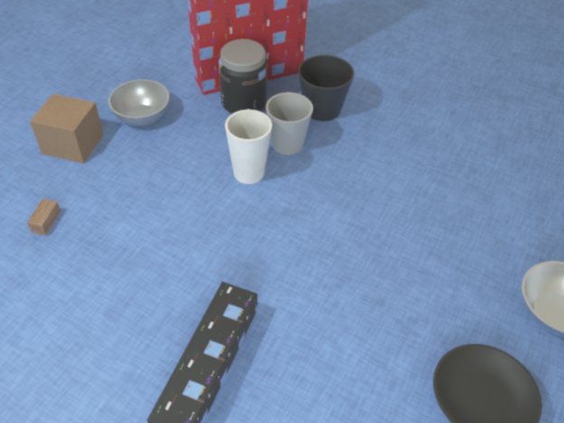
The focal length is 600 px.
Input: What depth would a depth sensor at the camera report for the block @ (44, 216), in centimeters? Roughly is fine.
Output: 82 cm or so.
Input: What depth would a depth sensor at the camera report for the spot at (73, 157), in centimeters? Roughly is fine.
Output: 92 cm or so.
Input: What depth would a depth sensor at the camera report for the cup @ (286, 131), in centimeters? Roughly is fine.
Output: 90 cm or so.
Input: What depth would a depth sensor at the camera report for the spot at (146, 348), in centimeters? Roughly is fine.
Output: 72 cm or so.
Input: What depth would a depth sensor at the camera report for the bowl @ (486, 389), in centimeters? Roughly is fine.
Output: 70 cm or so.
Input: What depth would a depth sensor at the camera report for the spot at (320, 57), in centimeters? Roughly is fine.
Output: 99 cm or so.
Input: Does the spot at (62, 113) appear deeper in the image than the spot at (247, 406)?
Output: yep
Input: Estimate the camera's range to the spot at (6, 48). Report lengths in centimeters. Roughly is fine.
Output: 111 cm from the camera.
